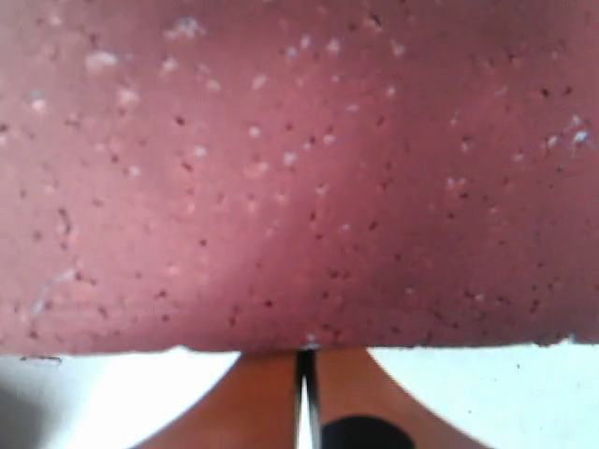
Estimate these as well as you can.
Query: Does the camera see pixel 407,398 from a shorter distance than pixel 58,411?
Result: Yes.
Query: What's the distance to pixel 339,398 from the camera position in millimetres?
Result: 71 mm.
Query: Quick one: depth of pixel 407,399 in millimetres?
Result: 71 mm.
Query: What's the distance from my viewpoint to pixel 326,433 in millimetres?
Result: 61 mm.
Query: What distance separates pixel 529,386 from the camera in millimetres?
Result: 191 mm.
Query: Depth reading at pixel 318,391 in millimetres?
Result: 74 mm.
